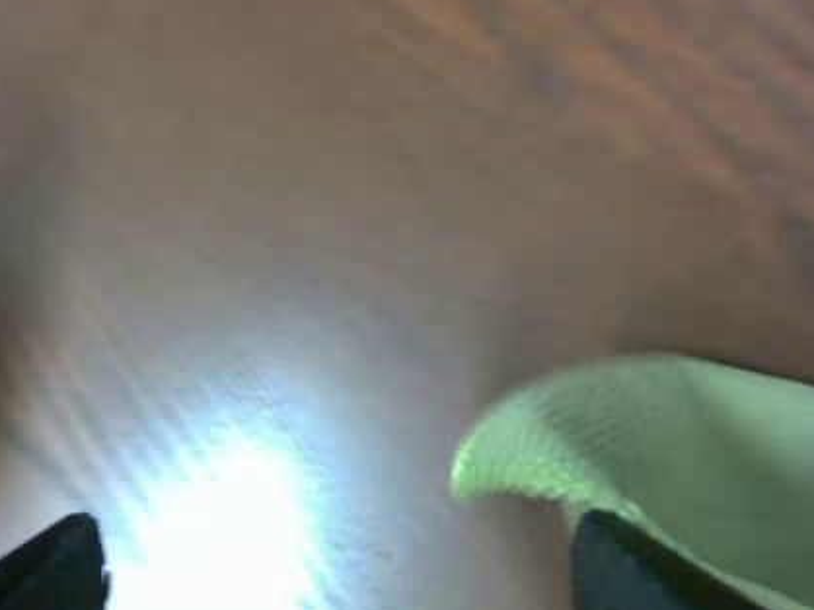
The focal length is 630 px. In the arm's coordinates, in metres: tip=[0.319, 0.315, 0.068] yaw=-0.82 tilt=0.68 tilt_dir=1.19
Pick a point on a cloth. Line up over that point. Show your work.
Cloth: pixel (787, 478)
Where the gripper would land: (425, 512)
Error right in the image ≈ 0.084 m
Error up in the image ≈ 0.011 m
Image right, in the arm's axes = (cos(yaw), sin(yaw)) = (cos(-0.82), sin(-0.82)) = (0.682, -0.731)
Image up, in the arm's axes = (-sin(yaw), cos(yaw)) = (0.731, 0.682)
Move = error right × image right + error up × image up = 0.084 × (0.682, -0.731) + 0.011 × (0.731, 0.682) = (0.065, -0.054) m
New position = tip + move = (0.319, 0.315) + (0.065, -0.054) = (0.384, 0.261) m
Length of the move = √(0.065² + (-0.054)²) = 0.085 m
Lined up before the move (within 0.02 m)? 0.085 ≥ 0.02, so no
